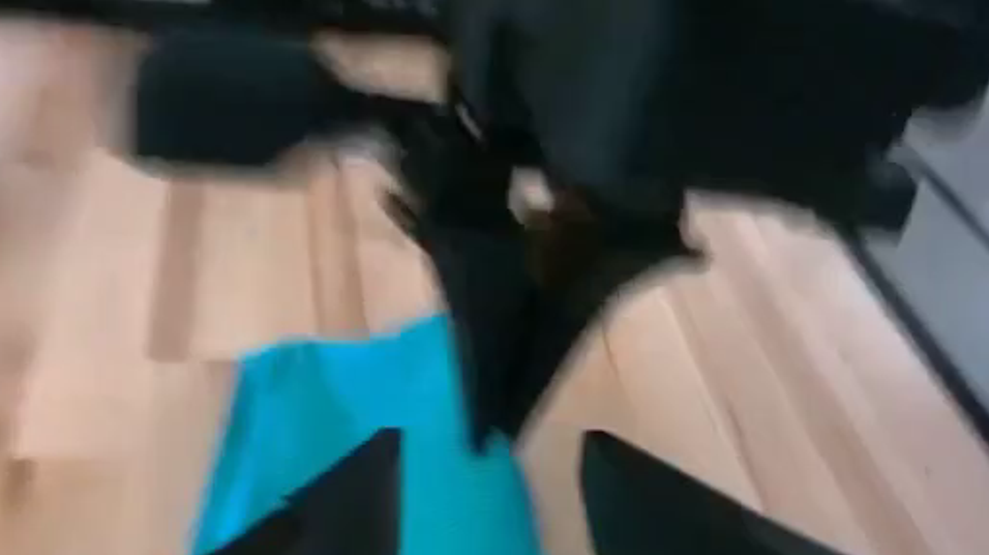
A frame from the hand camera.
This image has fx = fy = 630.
Question: Please say if the teal towel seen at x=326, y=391 is on the left or right of the tool.
Answer: left

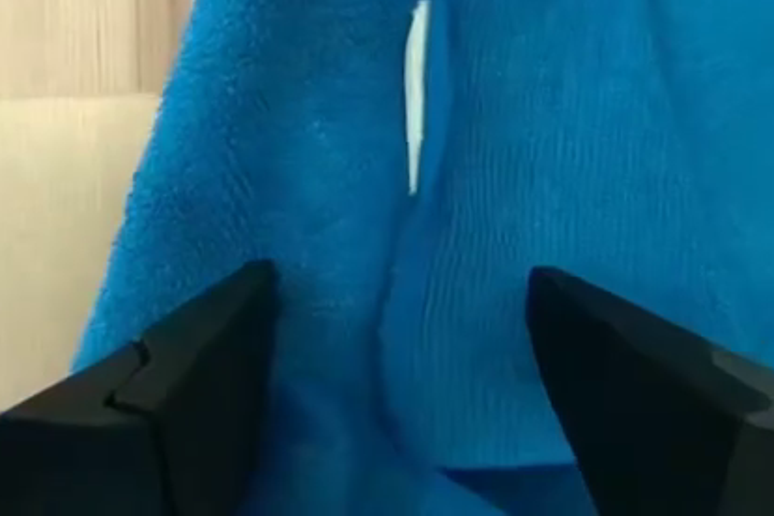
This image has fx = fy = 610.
Question: Please say if the blue towel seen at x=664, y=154 is on the left or right of the tool.
Answer: right

